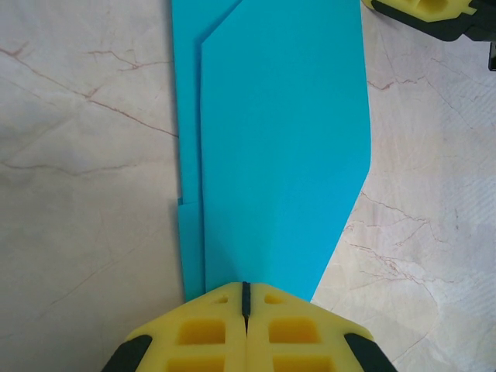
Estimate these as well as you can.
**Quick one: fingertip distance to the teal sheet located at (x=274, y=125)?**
~56 millimetres

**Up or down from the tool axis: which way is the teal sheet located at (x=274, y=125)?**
up

